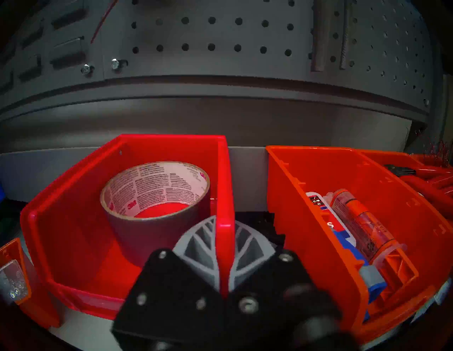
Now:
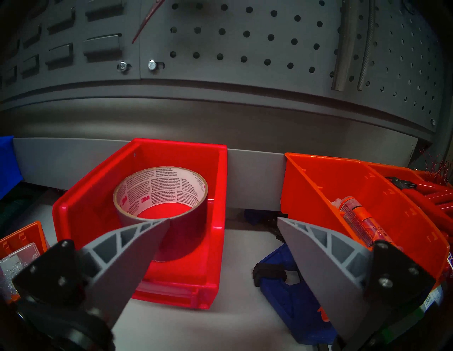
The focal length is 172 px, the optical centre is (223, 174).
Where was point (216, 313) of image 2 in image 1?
hidden
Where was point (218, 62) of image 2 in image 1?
[183, 53]
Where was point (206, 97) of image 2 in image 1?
[175, 92]
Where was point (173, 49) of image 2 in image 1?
[135, 45]
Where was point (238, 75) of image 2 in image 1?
[207, 65]
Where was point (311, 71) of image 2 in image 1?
[287, 54]
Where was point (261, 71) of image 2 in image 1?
[232, 58]
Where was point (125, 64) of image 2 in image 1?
[88, 66]
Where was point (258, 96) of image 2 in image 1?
[231, 87]
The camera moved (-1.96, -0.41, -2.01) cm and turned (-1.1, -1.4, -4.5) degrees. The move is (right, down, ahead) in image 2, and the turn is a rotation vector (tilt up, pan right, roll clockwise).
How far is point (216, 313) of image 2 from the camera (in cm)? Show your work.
In image 1: hidden, so can't triangulate
Depth: about 17.8 cm
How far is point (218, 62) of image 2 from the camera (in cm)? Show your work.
In image 1: (183, 53)
Lens distortion: too large to triangulate
Depth: about 17.4 cm
